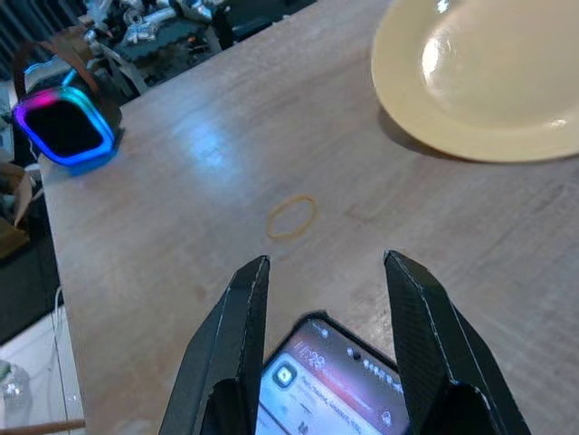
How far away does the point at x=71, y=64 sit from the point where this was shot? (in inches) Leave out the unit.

15.7

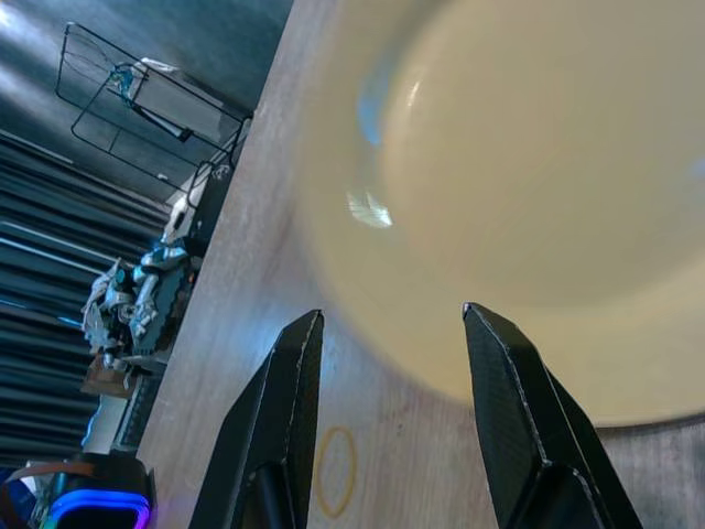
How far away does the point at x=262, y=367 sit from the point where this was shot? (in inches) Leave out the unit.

3.3

